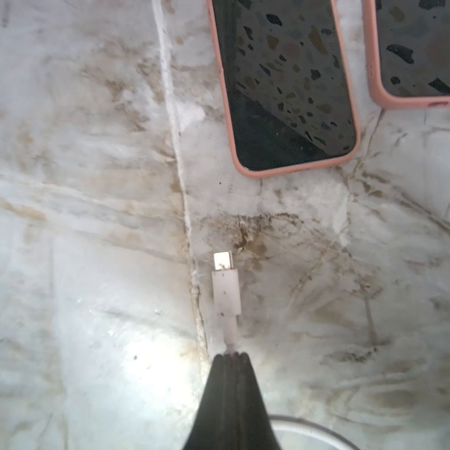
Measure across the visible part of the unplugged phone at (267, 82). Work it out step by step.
Real size ≈ 7.2 cm
Opposite edges: (223, 90), (346, 70)
Apparent size = √((346 - 223)² + (90 - 70)²) = 125 px
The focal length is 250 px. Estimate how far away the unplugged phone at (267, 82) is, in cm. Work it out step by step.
Distance = focal length · real size / apparent size = 250 · 7.2 / 125 = 14.4 cm
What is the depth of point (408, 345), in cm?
14.4
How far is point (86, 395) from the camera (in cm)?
14.1
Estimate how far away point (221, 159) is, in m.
0.152
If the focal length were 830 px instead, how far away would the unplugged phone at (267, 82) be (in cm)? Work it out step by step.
Distance = focal length · real size / apparent size = 830 · 7.2 / 125 = 47.8 cm
